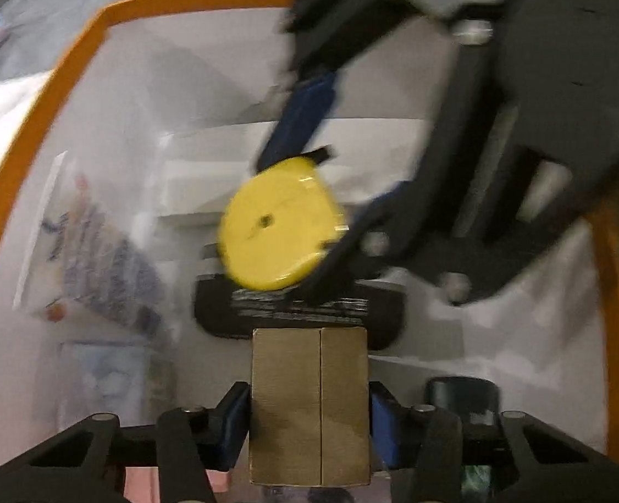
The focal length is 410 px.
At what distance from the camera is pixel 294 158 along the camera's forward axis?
15.8cm

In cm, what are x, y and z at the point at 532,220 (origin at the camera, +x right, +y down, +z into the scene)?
(4.5, -0.7, 7.5)

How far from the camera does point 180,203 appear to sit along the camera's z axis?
207 millimetres

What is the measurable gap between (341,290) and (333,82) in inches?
2.93

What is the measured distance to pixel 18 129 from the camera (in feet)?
0.421

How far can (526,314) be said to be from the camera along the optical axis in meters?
0.196

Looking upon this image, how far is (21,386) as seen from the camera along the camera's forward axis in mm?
126

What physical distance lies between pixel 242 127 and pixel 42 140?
0.366ft

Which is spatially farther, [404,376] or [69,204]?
[404,376]

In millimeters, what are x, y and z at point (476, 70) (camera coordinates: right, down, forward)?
(38, -43, 83)

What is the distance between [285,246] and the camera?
0.145 metres

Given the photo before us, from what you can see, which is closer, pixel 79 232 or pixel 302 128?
pixel 79 232

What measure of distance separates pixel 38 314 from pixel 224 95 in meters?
0.172

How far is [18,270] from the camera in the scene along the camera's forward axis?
131 millimetres

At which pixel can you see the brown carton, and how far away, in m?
[311, 406], 0.123 m

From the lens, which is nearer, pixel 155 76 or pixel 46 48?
pixel 155 76

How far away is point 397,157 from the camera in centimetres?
24.3

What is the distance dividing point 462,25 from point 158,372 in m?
0.167
